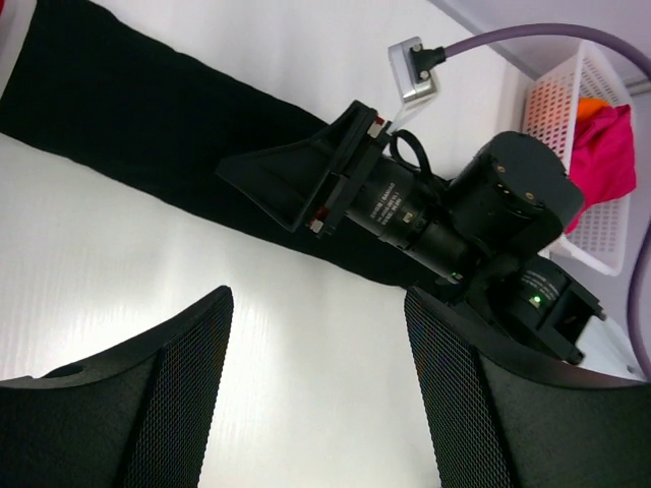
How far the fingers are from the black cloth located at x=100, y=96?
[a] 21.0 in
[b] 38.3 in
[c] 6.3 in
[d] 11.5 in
d
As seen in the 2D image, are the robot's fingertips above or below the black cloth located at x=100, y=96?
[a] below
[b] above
a
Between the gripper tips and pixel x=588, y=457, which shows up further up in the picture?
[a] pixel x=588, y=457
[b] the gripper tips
b
